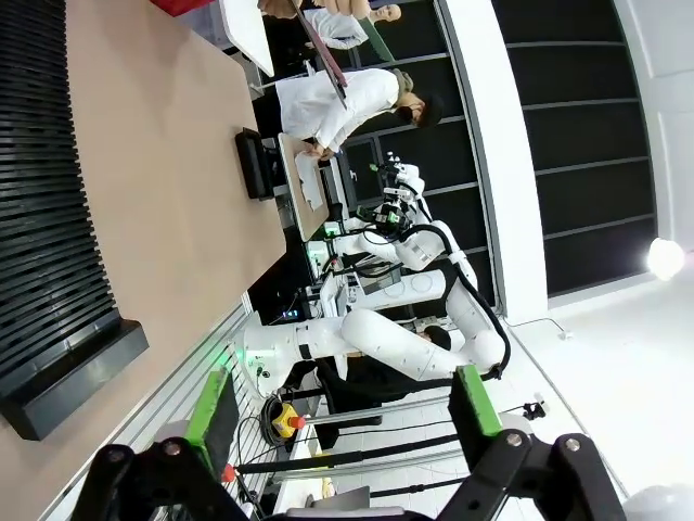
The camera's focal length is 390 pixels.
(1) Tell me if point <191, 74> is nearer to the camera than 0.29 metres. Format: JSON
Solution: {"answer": false}
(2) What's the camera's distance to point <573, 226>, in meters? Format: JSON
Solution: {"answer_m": 4.68}
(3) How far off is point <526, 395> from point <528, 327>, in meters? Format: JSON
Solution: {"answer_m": 1.51}
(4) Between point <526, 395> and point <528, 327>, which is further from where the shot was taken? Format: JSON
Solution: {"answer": "point <528, 327>"}
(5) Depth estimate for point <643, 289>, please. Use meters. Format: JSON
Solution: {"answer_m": 4.47}
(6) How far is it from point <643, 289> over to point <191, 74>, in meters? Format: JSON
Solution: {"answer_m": 5.95}
